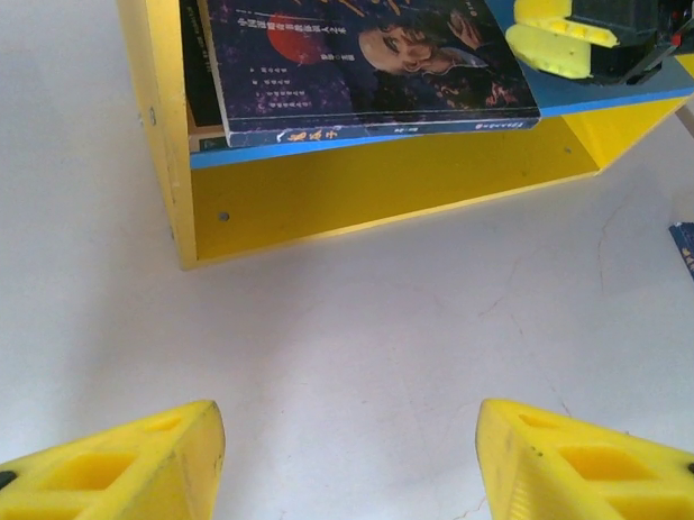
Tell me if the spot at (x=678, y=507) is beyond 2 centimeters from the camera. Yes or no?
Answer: Yes
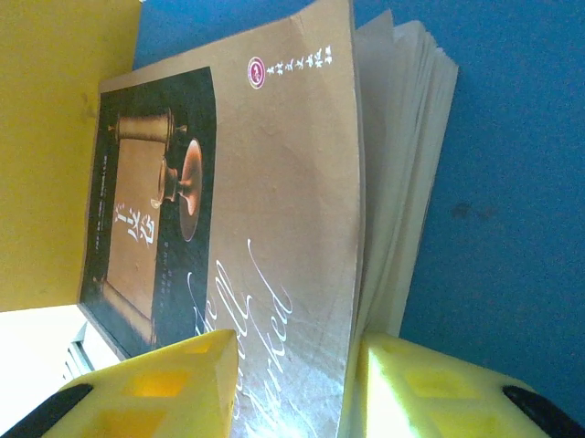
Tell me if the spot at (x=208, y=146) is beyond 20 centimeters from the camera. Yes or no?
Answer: No
